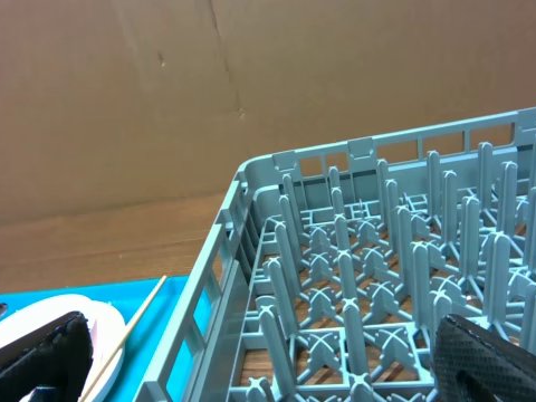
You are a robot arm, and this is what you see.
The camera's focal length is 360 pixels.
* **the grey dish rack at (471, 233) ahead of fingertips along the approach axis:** 7.6 in
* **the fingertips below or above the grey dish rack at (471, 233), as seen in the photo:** below
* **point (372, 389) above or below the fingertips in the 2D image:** below
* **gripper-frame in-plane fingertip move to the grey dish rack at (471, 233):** 6.9 in to the right, then 3.2 in down
